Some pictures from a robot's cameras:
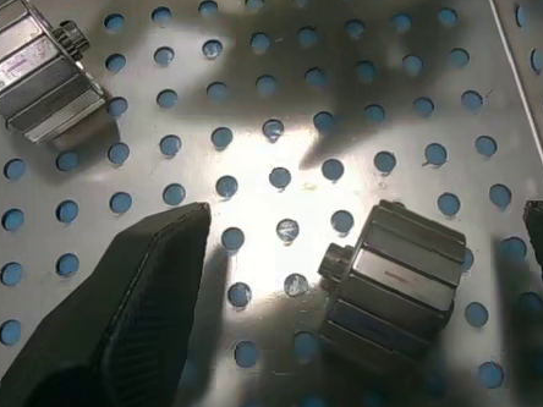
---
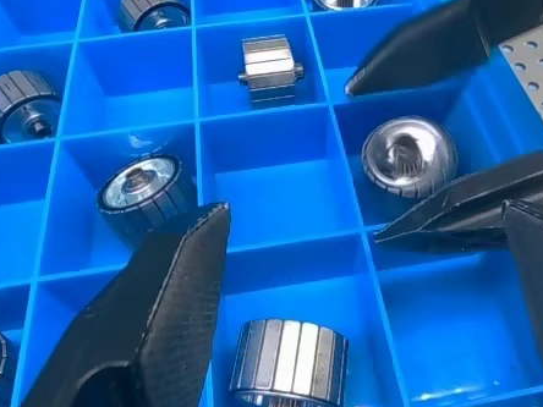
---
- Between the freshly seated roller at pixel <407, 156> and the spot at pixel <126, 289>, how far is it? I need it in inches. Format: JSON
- {"value_in": 5.3}
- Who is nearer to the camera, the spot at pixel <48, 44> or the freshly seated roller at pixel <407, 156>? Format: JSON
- {"value": "freshly seated roller at pixel <407, 156>"}
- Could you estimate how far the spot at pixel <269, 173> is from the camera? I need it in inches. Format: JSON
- {"value_in": 8.3}
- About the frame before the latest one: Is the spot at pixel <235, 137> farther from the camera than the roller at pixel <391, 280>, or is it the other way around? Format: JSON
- {"value": "spot at pixel <235, 137>"}
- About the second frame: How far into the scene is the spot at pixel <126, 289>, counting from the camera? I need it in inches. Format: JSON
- {"value_in": 2.8}
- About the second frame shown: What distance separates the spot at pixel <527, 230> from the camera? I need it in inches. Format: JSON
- {"value_in": 3.7}
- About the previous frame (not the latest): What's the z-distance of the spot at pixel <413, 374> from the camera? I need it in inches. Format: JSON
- {"value_in": 4.4}
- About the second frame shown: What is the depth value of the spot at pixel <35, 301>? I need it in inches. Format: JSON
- {"value_in": 6.0}
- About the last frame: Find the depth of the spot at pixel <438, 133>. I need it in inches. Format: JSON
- {"value_in": 7.1}
